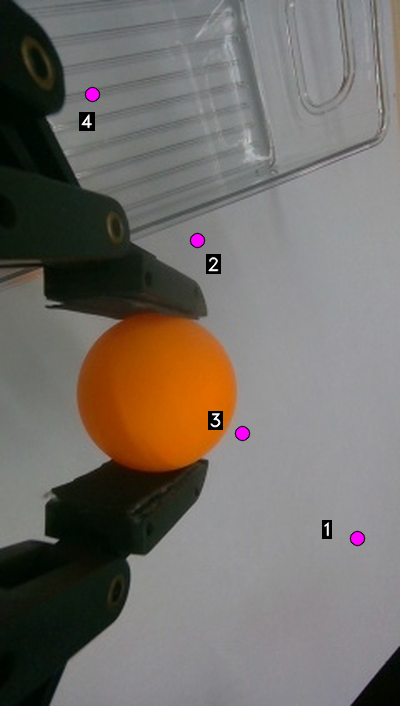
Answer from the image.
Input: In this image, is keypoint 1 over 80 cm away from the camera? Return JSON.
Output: {"value": false}
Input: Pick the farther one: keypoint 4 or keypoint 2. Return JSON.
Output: {"value": "keypoint 2"}
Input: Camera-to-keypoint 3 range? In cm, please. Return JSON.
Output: {"value_cm": 25.5}
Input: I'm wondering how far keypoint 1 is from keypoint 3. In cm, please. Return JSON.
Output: {"value_cm": 20.9}
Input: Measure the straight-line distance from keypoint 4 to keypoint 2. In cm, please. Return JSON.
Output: {"value_cm": 8.4}
